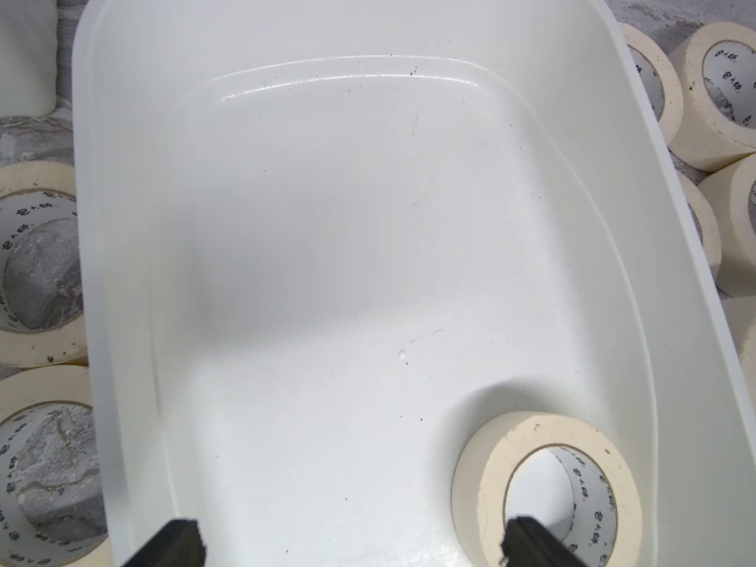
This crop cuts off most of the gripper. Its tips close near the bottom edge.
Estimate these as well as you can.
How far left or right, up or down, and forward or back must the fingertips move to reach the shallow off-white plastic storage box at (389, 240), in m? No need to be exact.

0.03 m to the right, then 0.01 m up, then 0.22 m forward

